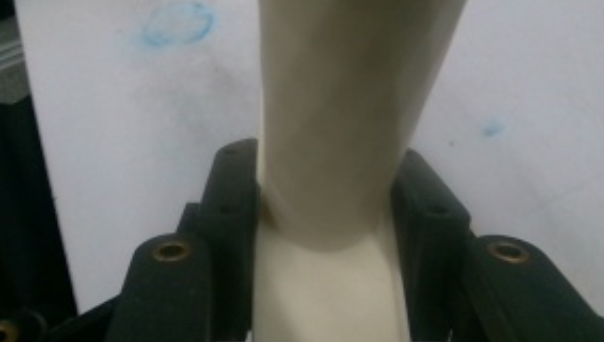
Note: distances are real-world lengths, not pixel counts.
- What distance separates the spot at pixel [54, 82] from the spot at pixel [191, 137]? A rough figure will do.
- 11 centimetres.
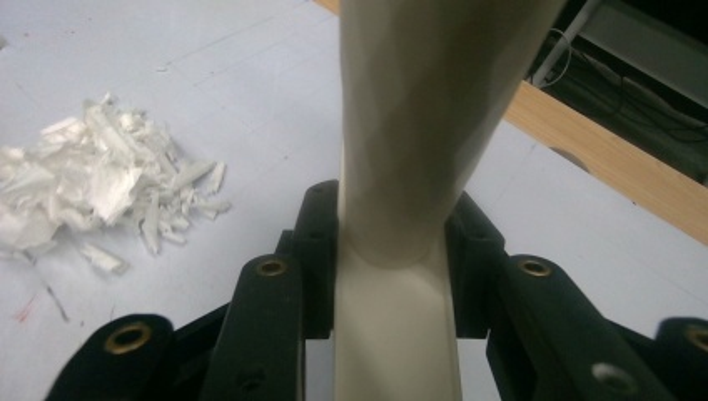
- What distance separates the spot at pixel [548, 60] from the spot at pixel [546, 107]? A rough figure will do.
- 131 centimetres.
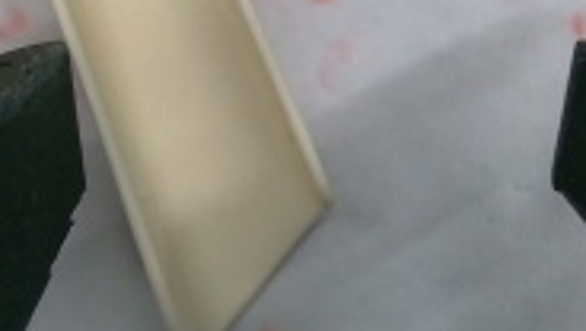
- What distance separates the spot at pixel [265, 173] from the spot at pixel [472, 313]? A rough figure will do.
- 4 centimetres.
